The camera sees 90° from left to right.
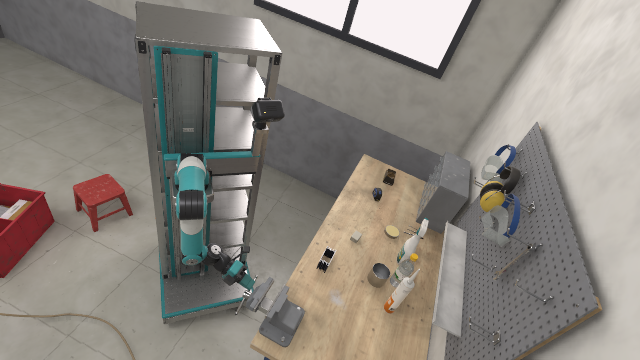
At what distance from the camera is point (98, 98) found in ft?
11.502

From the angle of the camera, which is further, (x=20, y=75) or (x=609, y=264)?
(x=20, y=75)

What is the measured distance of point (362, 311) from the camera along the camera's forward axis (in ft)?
4.584

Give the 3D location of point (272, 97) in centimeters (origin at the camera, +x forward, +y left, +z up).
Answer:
(145.1, 21.3, 37.0)

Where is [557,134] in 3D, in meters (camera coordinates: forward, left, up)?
(1.133, -0.830, 0.159)

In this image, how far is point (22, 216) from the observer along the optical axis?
6.600 ft

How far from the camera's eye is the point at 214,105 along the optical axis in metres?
1.371

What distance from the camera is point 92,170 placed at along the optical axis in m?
2.754

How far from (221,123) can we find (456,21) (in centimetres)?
160.0

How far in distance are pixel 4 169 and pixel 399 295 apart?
3106 millimetres

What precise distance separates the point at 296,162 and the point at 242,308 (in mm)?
1482

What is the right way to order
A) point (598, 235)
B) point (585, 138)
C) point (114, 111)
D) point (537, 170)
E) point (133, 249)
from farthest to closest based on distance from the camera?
point (114, 111) > point (133, 249) > point (537, 170) > point (585, 138) > point (598, 235)

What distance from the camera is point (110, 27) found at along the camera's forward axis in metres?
3.206

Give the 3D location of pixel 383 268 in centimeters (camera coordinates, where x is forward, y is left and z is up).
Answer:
(153.5, -30.1, -41.9)

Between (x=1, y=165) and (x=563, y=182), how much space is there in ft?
11.878

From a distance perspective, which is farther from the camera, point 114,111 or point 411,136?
point 114,111

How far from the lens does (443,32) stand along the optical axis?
2123mm

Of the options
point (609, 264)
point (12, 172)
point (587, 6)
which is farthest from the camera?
point (12, 172)

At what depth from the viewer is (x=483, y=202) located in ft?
4.037

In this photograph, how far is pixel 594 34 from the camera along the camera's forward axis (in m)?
1.216

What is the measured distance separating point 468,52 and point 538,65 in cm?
54.4

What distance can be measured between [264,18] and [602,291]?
2620mm

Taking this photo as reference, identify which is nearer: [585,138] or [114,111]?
[585,138]
